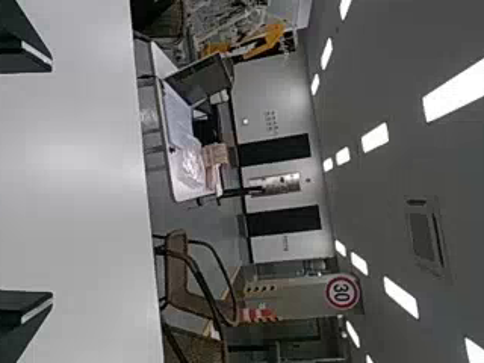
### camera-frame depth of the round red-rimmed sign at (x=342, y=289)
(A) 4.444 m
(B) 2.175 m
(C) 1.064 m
A

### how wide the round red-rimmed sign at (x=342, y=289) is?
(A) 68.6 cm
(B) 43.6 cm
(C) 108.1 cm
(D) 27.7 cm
B

